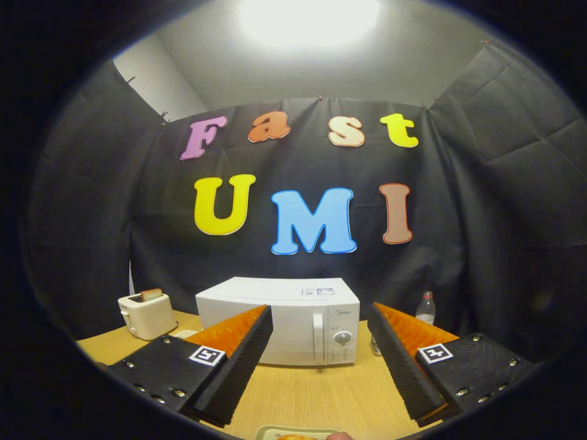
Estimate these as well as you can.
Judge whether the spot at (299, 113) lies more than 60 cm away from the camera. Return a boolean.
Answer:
True
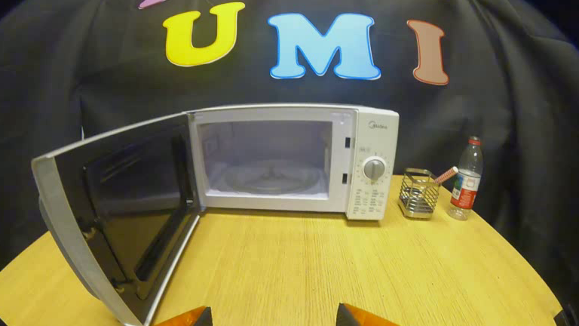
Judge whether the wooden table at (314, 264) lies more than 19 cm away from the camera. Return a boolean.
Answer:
True
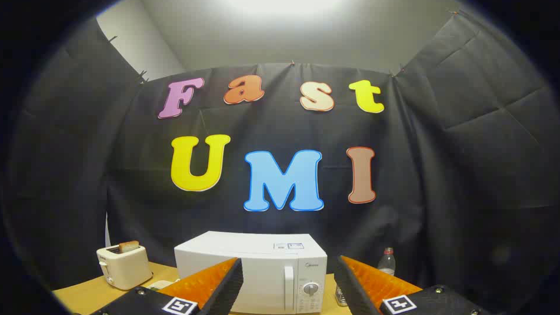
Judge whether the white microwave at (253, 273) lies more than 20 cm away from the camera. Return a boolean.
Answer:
True
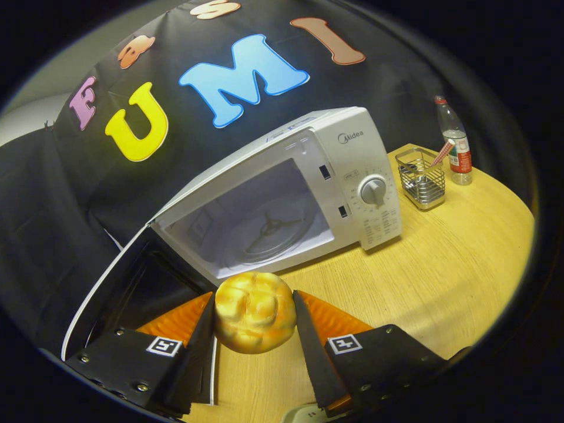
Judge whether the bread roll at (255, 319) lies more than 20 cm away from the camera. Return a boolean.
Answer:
False
